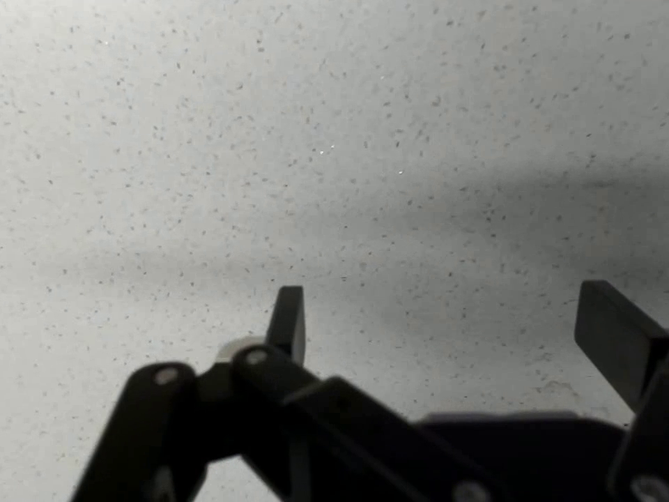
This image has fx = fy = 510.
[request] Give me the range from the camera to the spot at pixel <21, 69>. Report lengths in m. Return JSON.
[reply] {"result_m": 0.299}
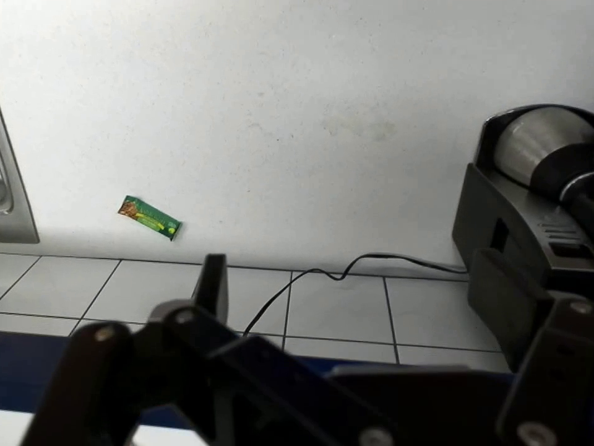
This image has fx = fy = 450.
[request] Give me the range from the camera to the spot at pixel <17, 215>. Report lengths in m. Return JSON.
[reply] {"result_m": 0.993}
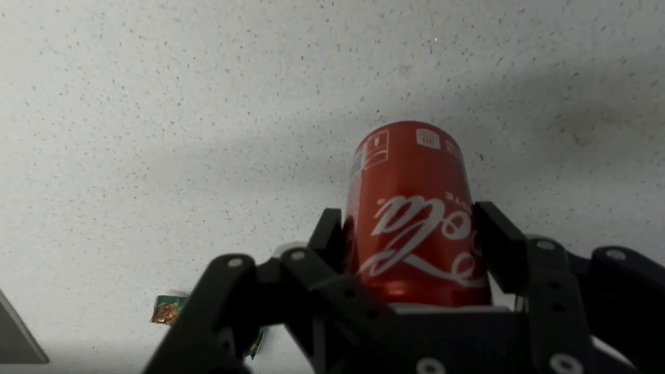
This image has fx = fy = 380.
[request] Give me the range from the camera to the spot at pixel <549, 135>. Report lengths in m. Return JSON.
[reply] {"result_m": 0.306}
